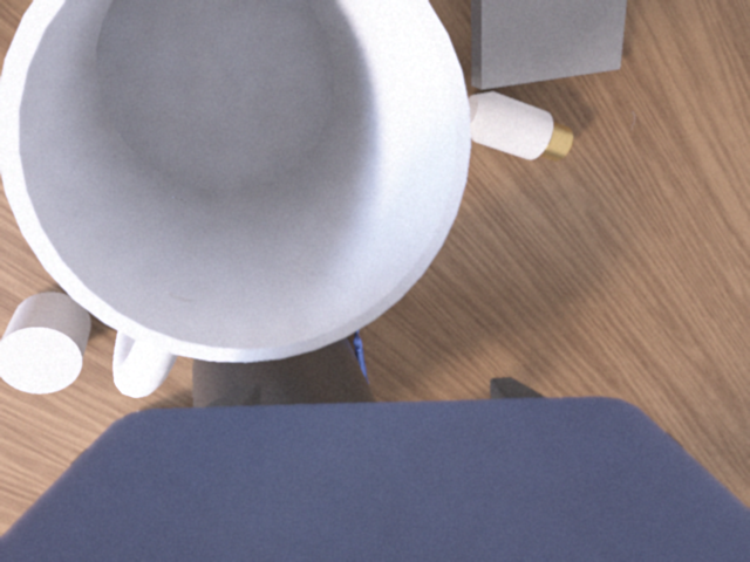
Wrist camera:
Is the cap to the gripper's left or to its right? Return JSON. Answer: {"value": "left"}
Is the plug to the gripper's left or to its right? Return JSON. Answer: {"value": "right"}
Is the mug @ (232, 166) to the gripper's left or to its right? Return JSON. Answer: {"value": "left"}
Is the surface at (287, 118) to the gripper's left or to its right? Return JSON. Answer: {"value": "left"}
